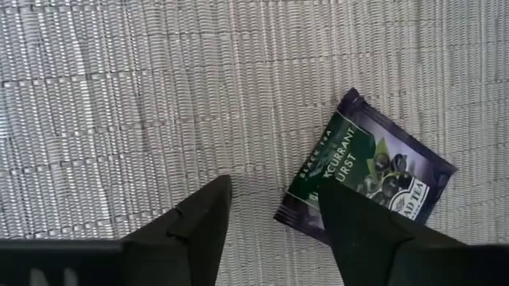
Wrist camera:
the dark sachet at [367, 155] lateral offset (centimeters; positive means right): 4.0
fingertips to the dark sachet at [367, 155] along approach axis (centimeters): 1.1
